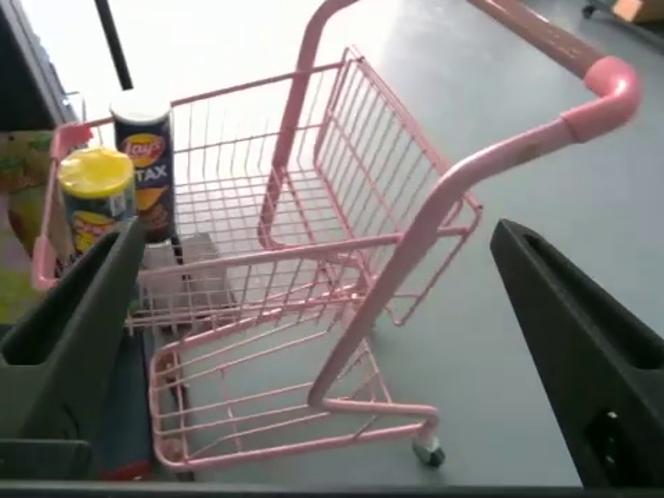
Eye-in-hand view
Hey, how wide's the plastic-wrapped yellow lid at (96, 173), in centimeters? 6.5
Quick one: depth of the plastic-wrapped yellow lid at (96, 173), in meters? 0.420
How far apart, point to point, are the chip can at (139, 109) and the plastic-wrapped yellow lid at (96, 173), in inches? 5.4
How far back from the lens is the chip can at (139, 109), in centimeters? 52.2
